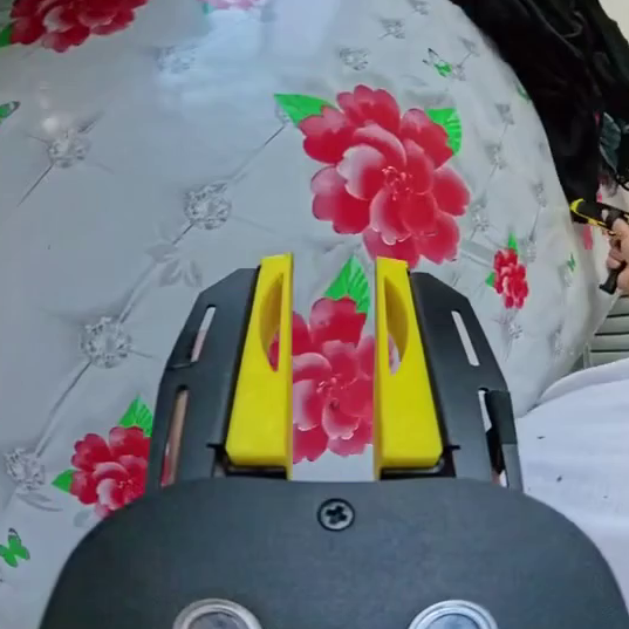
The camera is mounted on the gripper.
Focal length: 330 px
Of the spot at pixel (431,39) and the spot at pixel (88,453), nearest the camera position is the spot at pixel (88,453).
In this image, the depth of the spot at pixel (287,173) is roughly 12.2 inches.
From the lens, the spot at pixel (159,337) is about 10.3 inches away.
